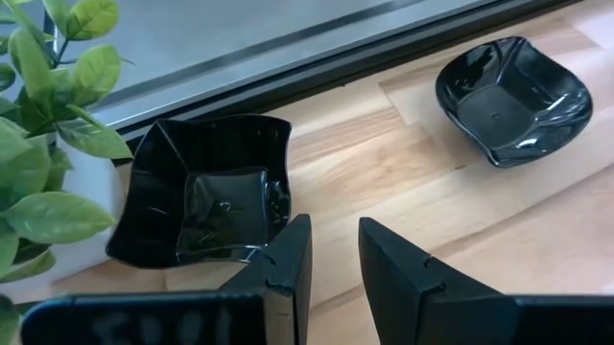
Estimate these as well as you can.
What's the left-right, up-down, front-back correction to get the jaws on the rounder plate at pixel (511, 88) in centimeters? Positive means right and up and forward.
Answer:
[11.8, 4.0, 10.7]
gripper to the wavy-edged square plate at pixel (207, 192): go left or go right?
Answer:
left
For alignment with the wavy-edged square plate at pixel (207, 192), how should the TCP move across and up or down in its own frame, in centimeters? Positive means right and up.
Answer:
[-7.6, -2.3]
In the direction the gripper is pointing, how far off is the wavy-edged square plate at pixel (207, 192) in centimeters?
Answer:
8.7
